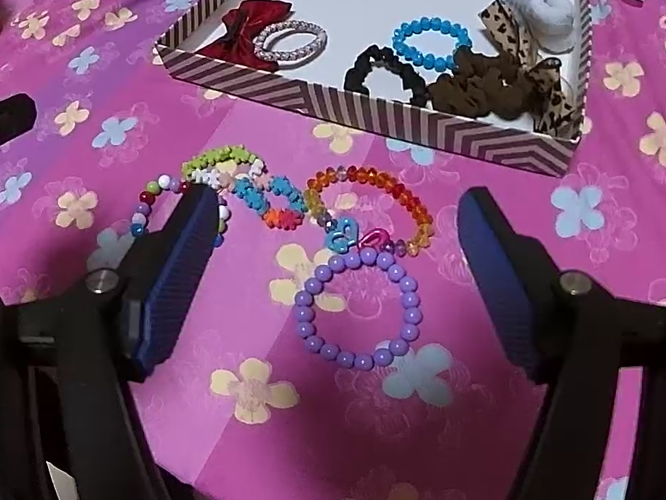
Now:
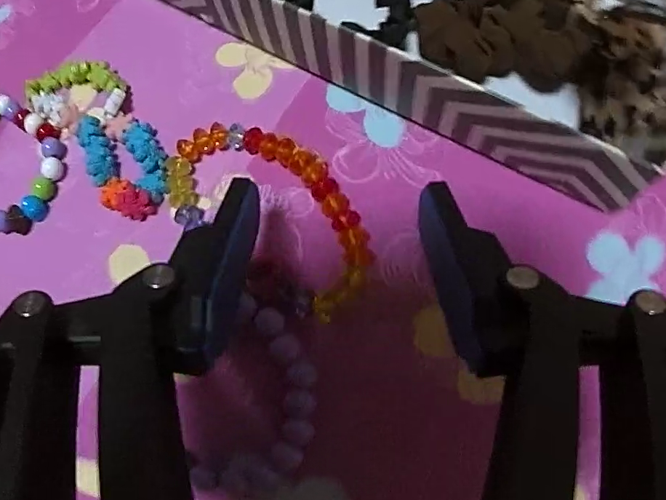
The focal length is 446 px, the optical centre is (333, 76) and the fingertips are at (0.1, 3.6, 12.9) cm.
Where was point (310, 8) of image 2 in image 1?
[369, 95]
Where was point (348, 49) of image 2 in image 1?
[398, 113]
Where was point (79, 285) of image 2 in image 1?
[261, 276]
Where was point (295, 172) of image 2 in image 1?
[380, 186]
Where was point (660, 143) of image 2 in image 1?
[576, 129]
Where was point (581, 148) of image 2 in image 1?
[529, 139]
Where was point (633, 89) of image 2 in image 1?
[550, 104]
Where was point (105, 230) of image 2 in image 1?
[270, 240]
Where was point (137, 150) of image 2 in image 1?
[283, 191]
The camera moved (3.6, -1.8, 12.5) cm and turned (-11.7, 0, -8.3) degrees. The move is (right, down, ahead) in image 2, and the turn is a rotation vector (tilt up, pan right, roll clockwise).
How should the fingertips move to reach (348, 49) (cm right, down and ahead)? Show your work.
Same point in image 1: (398, 113)
Lens distortion: small
Corrected for the turn = (398, 113) rotated by (11.7, 0, 8.3) degrees = (399, 31)
Parallax in x = 399 − 348 = 51 px
Pixels from centre = 399 − 333 = 66 px
Depth = (focal length × move right − pixels from centre × move ahead) / parallax = (446 × 3.6 − 66 × 12.5) / 51 = (1605.6 − 825) / 51 = 780.6 / 51 = 15.3 cm
Right of the camera = (x − centre x) × depth / focal length = (348 − 333) × 15.3 / 446 = 0.5 cm
Down from the camera = (y − centre y) × depth / focal length = (49 − 76) × 15.3 / 446 = -0.9 cm
From the fingertips = (right, down, depth) − fingertips = (0.5, -0.9, 15.3) − (0.1, 3.6, 12.9) = (0.4, -4.5, 2.4) cm
Between the fingers? no
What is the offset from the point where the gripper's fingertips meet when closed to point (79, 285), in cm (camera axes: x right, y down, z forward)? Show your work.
Same point in image 1: (261, 276)
Lens distortion: too large to triangulate
Depth by eye ≈ 12.8 cm
Right of the camera ≈ -9.1 cm
Down from the camera ≈ 7.5 cm
From the fingertips = (right, down, depth) − fingertips = (-9.1, 7.5, 12.8) − (0.1, 3.6, 12.9) = (-9.2, 3.9, -0.1) cm
Between the fingers? no
